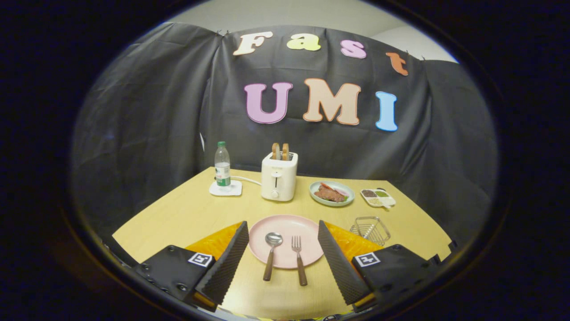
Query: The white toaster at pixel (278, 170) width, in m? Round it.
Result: 0.12 meters
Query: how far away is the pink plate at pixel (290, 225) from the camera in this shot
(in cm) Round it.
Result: 39 centimeters
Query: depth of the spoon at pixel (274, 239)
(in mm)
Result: 332 millimeters
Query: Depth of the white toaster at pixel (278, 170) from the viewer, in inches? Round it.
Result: 19 inches
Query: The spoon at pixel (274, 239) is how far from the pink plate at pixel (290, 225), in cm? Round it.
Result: 8 centimeters
